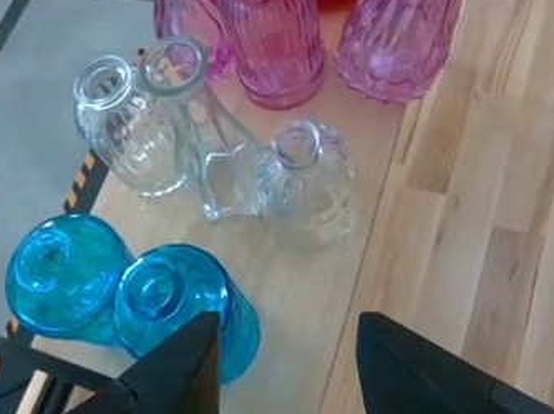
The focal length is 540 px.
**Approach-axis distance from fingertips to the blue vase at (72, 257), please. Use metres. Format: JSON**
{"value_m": 0.161}

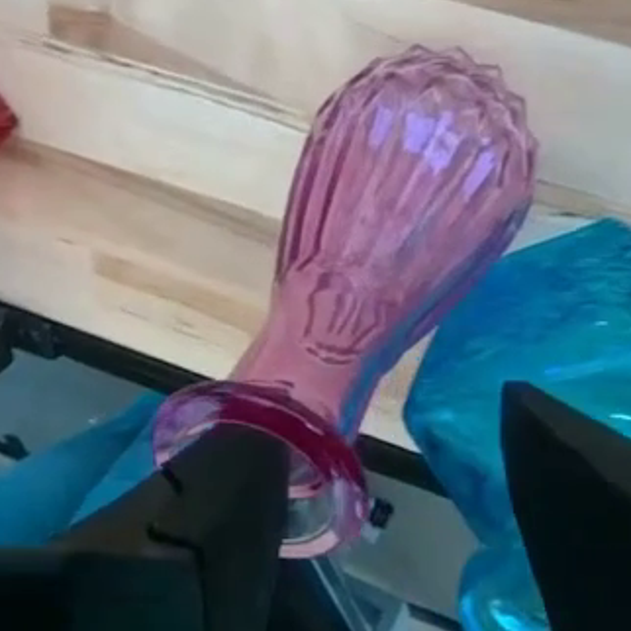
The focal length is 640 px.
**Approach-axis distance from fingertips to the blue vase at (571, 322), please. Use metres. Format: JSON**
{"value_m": 0.041}

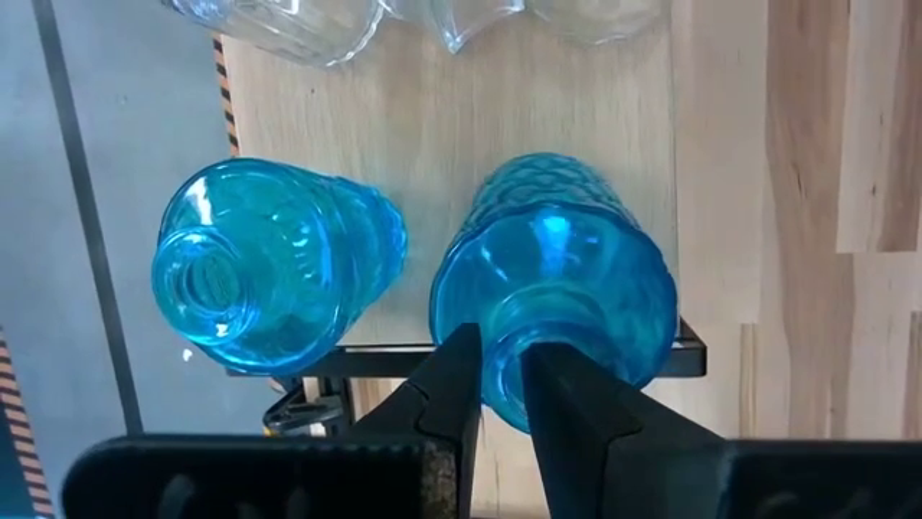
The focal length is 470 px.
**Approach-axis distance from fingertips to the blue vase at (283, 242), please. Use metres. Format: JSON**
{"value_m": 0.034}

